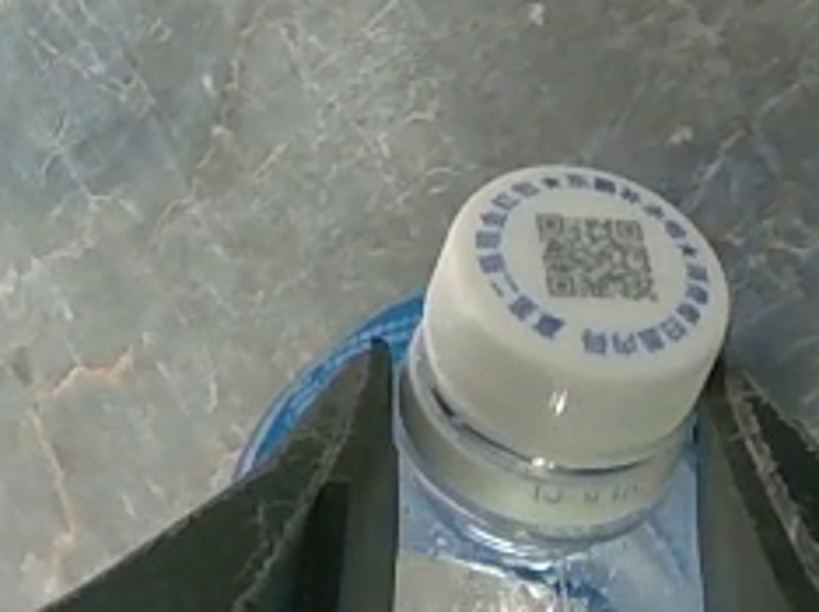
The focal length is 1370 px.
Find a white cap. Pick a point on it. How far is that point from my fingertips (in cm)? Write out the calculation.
Where the fingertips would meet: pixel (557, 386), depth ≈ 14.9 cm
White cap: pixel (575, 299), depth ≈ 13.1 cm
Forward = object depth - fingertip depth = 13.1 - 14.9 = -1.8 cm
Right of the fingertips ≈ 0.2 cm
Down from the fingertips ≈ -1.1 cm
Distance = sqrt(forward^2 + right^2 + down^2) = sqrt((-1.8)^2 + 0.2^2 + (-1.1)^2) = 2.1 cm
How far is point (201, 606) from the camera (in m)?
0.082
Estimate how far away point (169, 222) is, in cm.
27.0
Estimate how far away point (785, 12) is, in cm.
15.3
